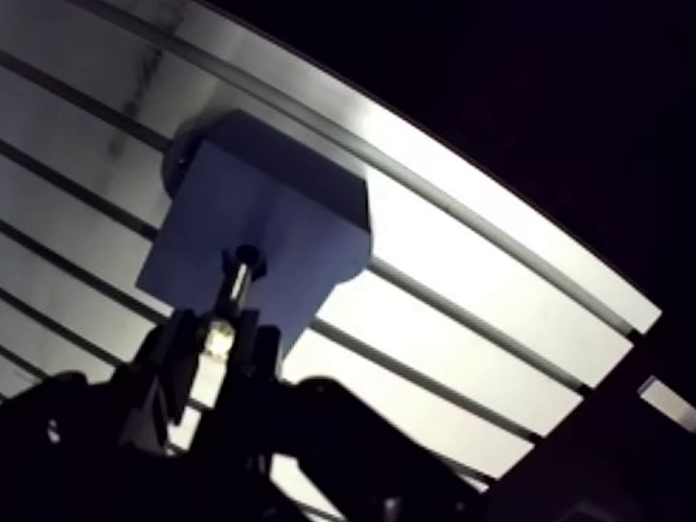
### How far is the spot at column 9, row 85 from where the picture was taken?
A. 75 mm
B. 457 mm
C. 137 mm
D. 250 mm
D

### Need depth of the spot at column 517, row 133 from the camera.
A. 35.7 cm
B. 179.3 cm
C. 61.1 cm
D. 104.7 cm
D

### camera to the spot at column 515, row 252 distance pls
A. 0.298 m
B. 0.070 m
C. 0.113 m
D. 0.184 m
A

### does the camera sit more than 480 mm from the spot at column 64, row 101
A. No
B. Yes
A

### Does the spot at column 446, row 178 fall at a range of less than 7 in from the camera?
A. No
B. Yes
A

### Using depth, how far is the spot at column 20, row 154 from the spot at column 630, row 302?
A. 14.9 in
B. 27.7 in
A

